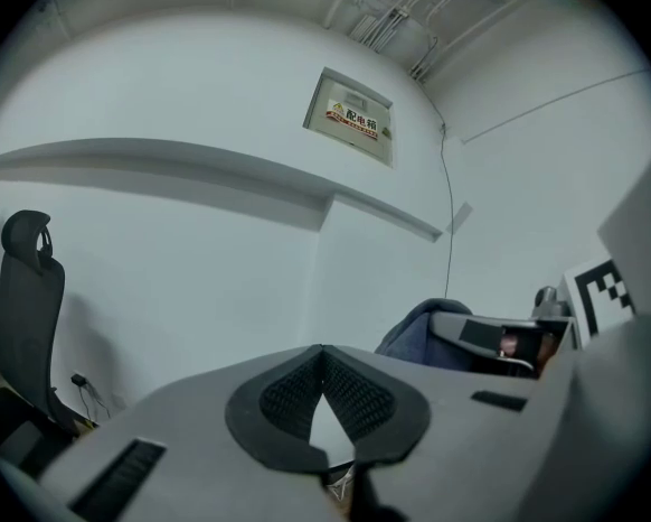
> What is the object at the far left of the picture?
An office chair
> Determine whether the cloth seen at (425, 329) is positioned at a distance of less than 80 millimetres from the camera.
No.
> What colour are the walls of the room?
The walls are white.
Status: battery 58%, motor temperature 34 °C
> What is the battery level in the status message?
58%
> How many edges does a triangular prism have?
Nine
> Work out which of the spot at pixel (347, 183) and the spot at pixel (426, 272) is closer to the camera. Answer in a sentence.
Of the spot at pixel (347, 183) and the spot at pixel (426, 272), the camera is closer to the spot at pixel (347, 183).
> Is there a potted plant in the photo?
No
